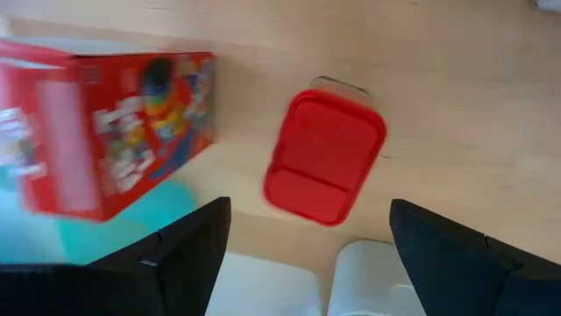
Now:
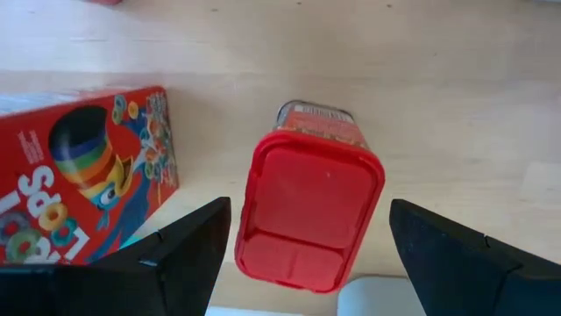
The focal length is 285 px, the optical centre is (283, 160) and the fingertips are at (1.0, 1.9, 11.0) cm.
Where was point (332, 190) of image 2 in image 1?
[346, 140]
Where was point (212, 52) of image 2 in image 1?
[257, 27]
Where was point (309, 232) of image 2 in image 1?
[324, 171]
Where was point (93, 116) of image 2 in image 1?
[165, 66]
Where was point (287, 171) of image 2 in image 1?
[313, 120]
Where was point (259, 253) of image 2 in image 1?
[282, 184]
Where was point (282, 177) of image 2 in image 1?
[309, 125]
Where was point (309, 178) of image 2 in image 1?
[329, 128]
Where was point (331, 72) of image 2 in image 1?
[356, 55]
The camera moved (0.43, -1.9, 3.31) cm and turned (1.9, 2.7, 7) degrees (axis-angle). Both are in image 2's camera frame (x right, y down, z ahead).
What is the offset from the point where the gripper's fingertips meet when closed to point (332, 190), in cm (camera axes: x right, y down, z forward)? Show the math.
Same point in image 1: (346, 140)
Lens distortion: small
Corrected for the turn = (346, 140) rotated by (-1.9, -2.7, -7) degrees = (330, 143)
Shift in y = 143 - 190 = -47 px
Pixels from centre = 143 - 160 = -17 px
Depth = (focal length * move down - pixels from centre * move ahead) / shift = (285 * (-1.9) - (-17) * 3.31) / (-47) = (-541.5 - (-56.27)) / (-47) = -485.23 / (-47) = 10.3 cm
Right of the camera = (x - centre x) * depth / focal length = (332 - 283) * 10.3 / 285 = 1.8 cm
Down from the camera = (y - centre y) * depth / focal length = (190 - 160) * 10.3 / 285 = 1.1 cm
Offset = (right, down, depth) - fingertips = (1.8, 1.1, 10.3) - (1.0, 1.9, 11.0) = (0.8, -0.8, -0.7) cm
Would the fingertips close on that exact spot? yes
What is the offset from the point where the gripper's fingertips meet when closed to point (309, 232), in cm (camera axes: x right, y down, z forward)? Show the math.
Same point in image 1: (324, 171)
Lens distortion: small
Corrected for the turn = (324, 171) rotated by (-1.9, -2.7, -7) degrees = (312, 176)
Shift in y = 176 - 232 = -56 px
Pixels from centre = 176 - 160 = 16 px
Depth = (focal length * move down - pixels from centre * move ahead) / shift = (285 * (-1.9) - 16 * 3.31) / (-56) = (-541.5 - 52.96) / (-56) = -594.46 / (-56) = 10.6 cm
Right of the camera = (x - centre x) * depth / focal length = (309 - 283) * 10.6 / 285 = 1.0 cm
Down from the camera = (y - centre y) * depth / focal length = (232 - 160) * 10.6 / 285 = 2.7 cm
Offset = (right, down, depth) - fingertips = (1.0, 2.7, 10.6) - (1.0, 1.9, 11.0) = (0.0, 0.8, -0.4) cm
Would the fingertips close on that exact spot? yes
